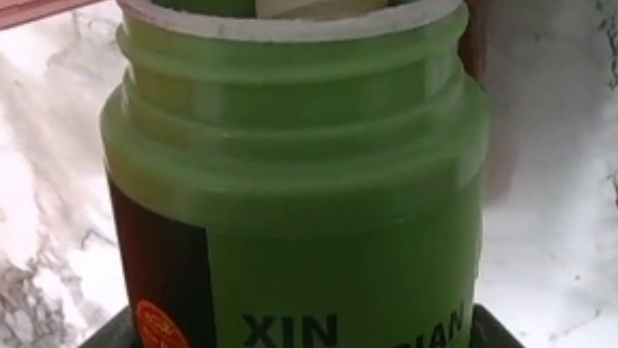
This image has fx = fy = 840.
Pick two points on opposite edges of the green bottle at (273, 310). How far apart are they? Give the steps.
Actual span ≈ 4.3 cm
Endpoints: (140, 333), (473, 278)
Apparent span = √((473 - 140)² + (333 - 278)²) = 338 px
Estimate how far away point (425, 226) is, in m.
0.096
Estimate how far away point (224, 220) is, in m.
0.091
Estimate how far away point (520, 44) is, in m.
0.151
